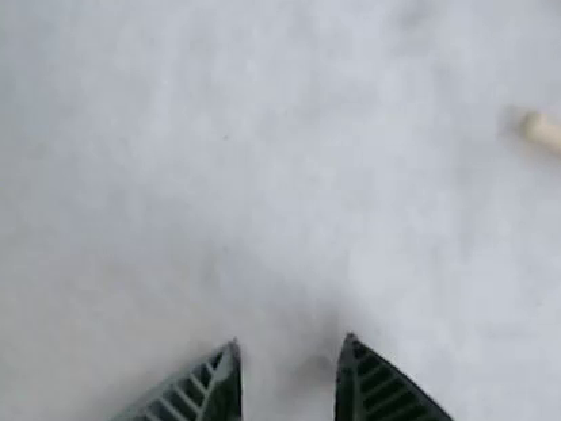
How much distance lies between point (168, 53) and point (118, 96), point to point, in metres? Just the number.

0.014

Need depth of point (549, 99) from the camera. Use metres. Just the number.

0.121

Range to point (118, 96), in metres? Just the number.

0.133

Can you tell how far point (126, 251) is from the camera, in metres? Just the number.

0.133

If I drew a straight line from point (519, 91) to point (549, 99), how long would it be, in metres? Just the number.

0.006

